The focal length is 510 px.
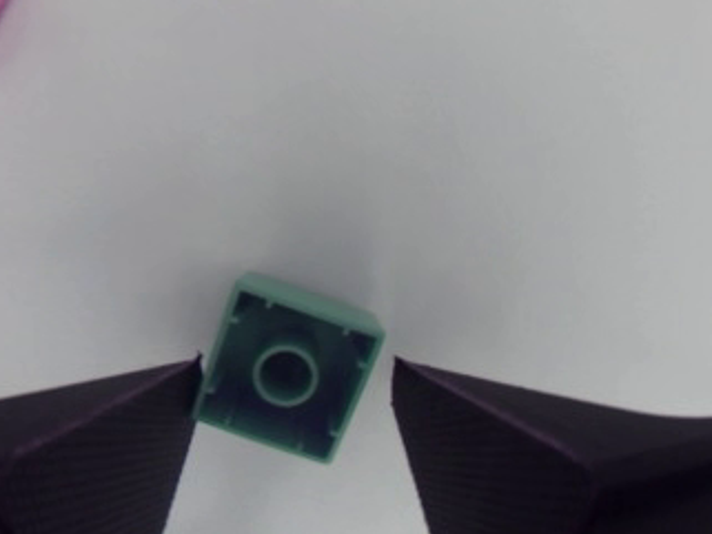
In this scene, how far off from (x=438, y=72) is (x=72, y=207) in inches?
3.89

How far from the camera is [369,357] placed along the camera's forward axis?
0.362ft

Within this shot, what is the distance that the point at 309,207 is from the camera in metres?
0.12

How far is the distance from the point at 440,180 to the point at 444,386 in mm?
52

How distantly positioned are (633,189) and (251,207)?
103mm

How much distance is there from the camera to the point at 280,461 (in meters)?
0.12

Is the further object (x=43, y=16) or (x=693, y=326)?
(x=693, y=326)

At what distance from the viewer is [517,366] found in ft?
0.42

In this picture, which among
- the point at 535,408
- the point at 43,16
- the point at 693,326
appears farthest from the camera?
the point at 693,326

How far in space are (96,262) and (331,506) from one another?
90 millimetres

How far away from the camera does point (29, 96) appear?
0.359ft

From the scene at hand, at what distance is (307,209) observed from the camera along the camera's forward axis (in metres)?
0.12

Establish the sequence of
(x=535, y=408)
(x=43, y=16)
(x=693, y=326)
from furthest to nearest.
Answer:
(x=693, y=326), (x=43, y=16), (x=535, y=408)

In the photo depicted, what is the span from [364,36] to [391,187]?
3.8cm

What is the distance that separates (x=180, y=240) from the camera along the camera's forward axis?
117 millimetres

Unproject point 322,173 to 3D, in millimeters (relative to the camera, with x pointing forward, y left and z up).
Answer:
(118, 8, 22)

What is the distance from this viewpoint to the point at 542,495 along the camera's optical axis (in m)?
0.06

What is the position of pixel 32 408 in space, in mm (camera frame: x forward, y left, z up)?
(63, 48, -22)

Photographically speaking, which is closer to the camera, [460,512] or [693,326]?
[460,512]

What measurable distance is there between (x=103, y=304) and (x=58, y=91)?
5.8 cm

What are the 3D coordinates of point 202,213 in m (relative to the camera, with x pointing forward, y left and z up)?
(0.117, 0.037, 0.013)

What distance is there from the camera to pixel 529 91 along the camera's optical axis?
11.9 cm

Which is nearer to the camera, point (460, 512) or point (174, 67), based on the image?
point (460, 512)
